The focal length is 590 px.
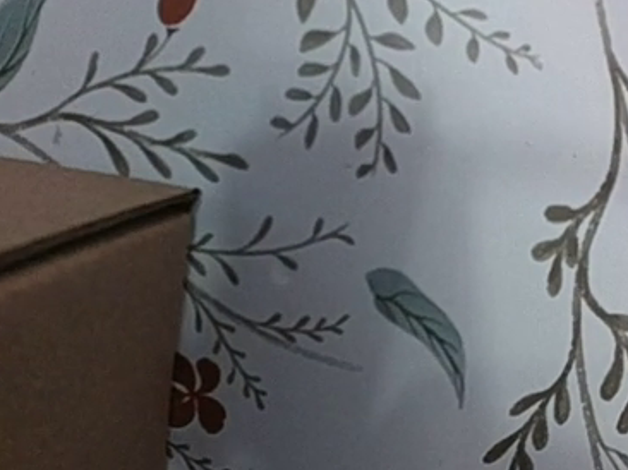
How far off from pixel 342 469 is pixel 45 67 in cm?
8.2

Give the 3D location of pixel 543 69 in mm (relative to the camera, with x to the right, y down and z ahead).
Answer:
(33, -25, 79)

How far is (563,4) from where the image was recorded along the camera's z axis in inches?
3.04

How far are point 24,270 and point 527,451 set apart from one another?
0.257 feet

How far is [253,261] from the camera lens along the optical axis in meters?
0.09

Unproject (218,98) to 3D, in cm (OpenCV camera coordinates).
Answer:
(-1.4, -2.0, 8.5)

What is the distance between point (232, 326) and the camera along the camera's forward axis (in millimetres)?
89

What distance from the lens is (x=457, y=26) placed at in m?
0.08

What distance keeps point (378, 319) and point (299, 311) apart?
12 millimetres

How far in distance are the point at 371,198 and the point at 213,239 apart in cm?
2.4

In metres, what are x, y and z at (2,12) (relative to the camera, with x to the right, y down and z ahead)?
(-0.053, -0.039, 0.087)

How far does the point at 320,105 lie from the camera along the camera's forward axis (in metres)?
0.08

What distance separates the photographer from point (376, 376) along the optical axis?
87 mm

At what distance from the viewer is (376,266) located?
0.279ft

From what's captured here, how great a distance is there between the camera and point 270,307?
0.288 feet

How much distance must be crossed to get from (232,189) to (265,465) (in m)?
0.04

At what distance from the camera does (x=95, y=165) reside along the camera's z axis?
88 millimetres

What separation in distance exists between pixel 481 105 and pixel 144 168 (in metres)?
0.05
